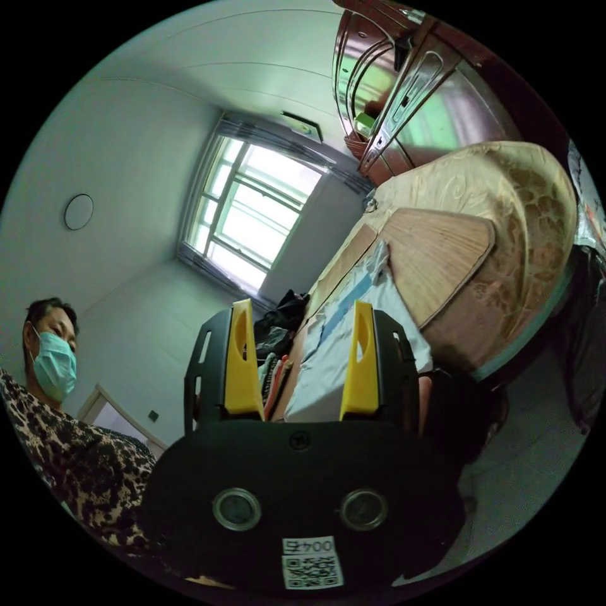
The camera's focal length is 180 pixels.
How far into the scene is the point at x=283, y=168, counting from the camera (m)? -> About 2.09 meters
How far into the scene is the point at x=153, y=279, counting from the camera (m)? -> About 2.45 meters
How far into the scene is the point at x=207, y=180, counting from the camera (m)? -> About 2.31 meters
How far into the scene is the point at x=239, y=197, counting from the camera (m)? -> About 2.51 meters
How far into the scene is the point at x=256, y=286, counting from the camera (m)? -> About 3.26 meters
